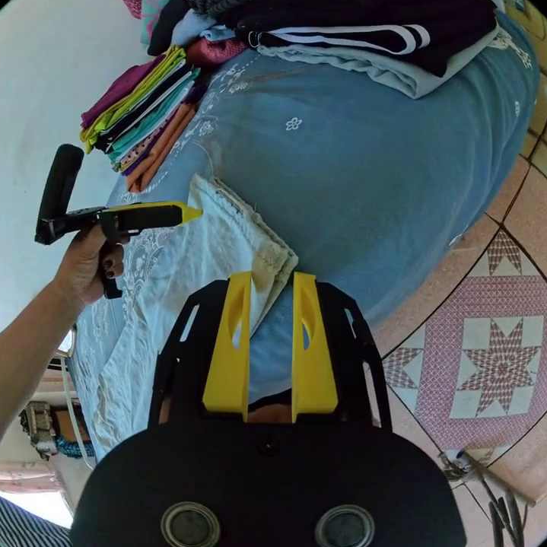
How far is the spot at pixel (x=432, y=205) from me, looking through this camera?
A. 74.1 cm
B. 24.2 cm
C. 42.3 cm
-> B.
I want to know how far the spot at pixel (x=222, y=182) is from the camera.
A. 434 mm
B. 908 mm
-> A.
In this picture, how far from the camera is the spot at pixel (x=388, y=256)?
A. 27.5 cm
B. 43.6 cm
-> A.
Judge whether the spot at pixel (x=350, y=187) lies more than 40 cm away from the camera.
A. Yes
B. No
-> B.
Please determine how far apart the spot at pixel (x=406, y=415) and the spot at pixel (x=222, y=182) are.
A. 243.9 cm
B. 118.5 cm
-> B.
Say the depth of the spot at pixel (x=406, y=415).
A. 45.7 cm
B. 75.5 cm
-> B.
